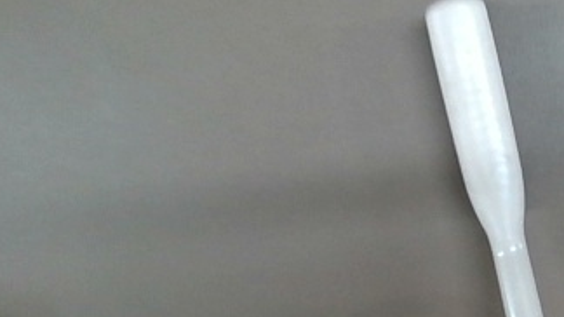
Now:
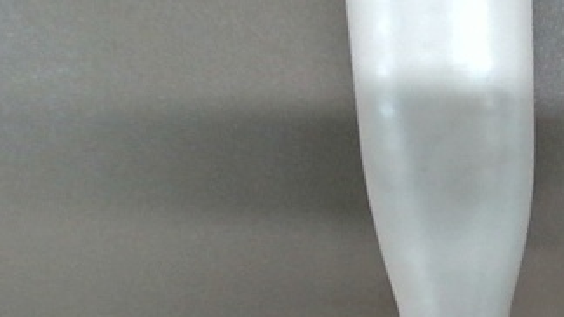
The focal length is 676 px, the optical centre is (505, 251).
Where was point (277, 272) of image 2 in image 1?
[424, 235]
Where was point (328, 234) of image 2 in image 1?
[443, 216]
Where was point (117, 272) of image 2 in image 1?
[356, 245]
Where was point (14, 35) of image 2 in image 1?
[310, 155]
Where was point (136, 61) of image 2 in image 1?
[360, 159]
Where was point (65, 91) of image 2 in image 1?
[331, 174]
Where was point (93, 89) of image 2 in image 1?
[342, 172]
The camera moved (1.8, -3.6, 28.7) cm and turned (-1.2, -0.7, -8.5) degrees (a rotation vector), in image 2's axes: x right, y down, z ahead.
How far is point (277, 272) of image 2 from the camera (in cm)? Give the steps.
Match in image 1: (424, 235)
Lens distortion: small
With the camera's turn undone = (424, 235) rotated by (1.2, 0.7, 8.5) degrees = (437, 210)
Disparity in x = 437 - 277 = 160 px
Pixels from centre = 437 - 505 = -68 px
Depth = (focal length · move right - pixels from centre · move ahead) / disparity = (676 · 1.8 - (-68) · 28.7) / 160 = (1216.8 - (-1951.6)) / 160 = 3168.4 / 160 = 19.8 cm
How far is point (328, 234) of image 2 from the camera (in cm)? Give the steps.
Match in image 1: (443, 216)
Lens distortion: small
With the camera's turn undone = (443, 216) rotated by (1.2, 0.7, 8.5) degrees = (458, 194)
Disparity in x = 458 - 328 = 130 px
Pixels from centre = 458 - 505 = -47 px
Depth = (focal length · move right - pixels from centre · move ahead) / disparity = (676 · 1.8 - (-47) · 28.7) / 130 = (1216.8 - (-1348.9)) / 130 = 2565.7 / 130 = 19.7 cm
